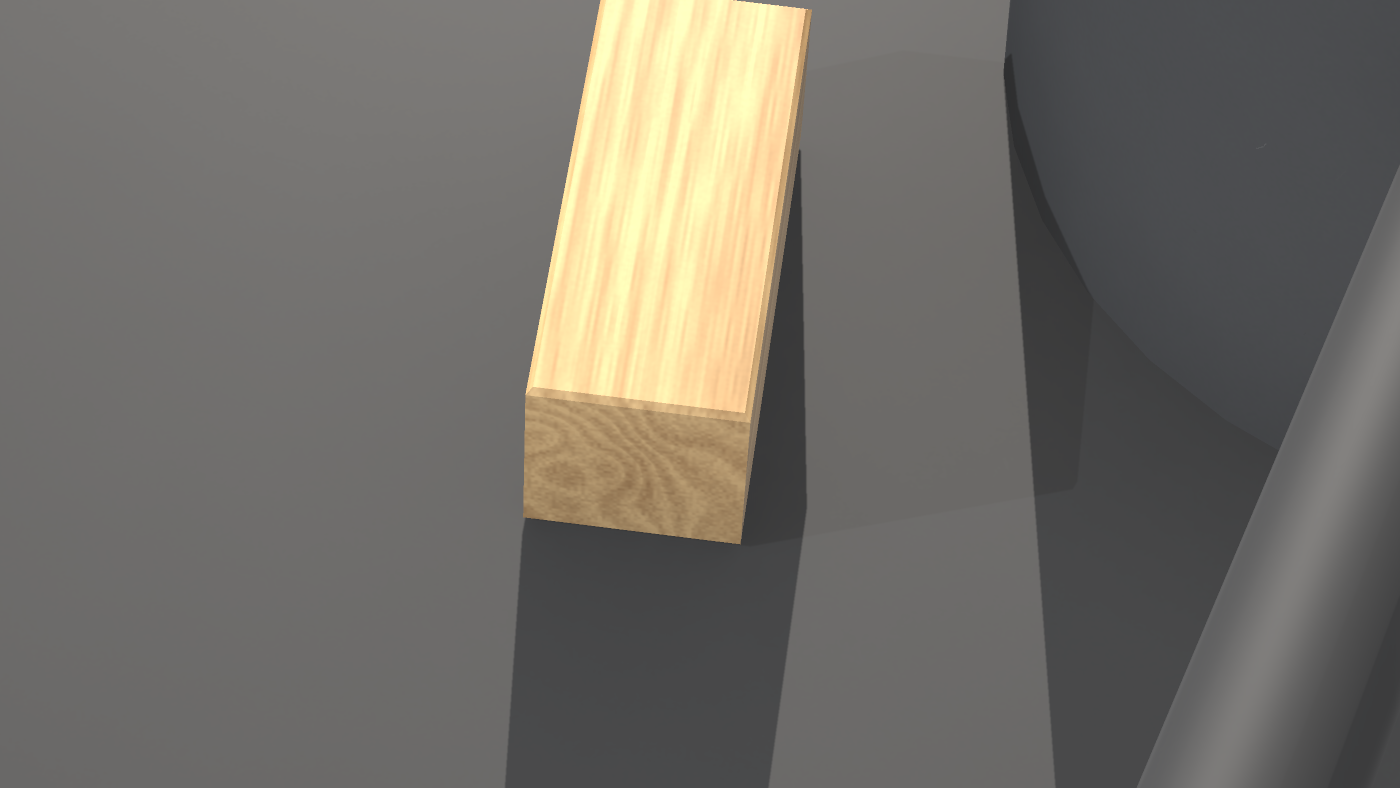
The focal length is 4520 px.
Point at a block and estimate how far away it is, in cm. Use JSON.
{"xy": [666, 268], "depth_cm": 60.0}
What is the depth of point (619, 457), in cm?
59.5
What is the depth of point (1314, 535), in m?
0.471
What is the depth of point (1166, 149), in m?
0.598
